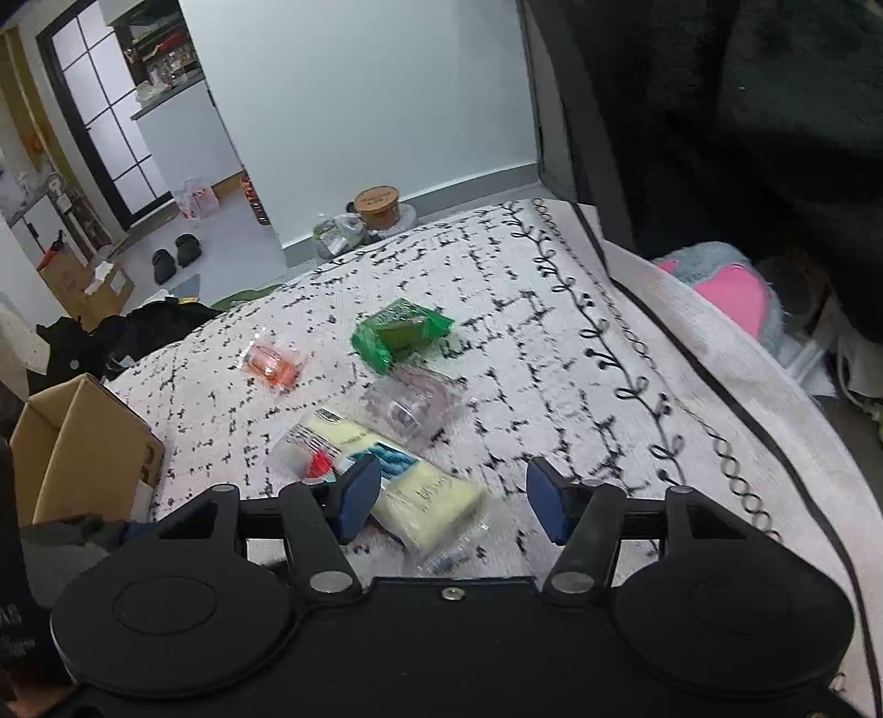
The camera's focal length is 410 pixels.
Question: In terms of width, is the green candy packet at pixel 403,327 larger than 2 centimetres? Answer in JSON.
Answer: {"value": true}

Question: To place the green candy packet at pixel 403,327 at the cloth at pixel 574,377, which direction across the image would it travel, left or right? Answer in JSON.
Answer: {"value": "right"}

